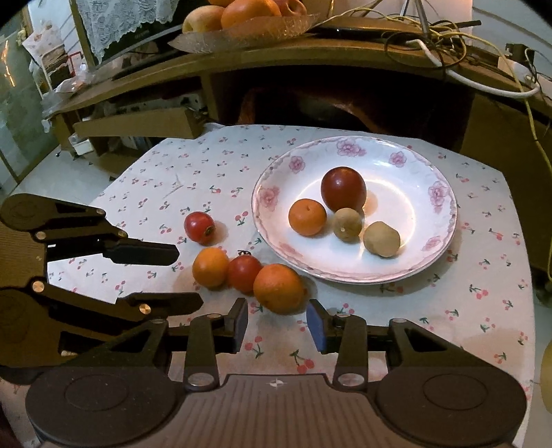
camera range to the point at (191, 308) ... 159 mm
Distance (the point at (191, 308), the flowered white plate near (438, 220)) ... 203 mm
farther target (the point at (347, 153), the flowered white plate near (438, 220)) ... the point at (347, 153)
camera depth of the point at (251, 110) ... 404 mm
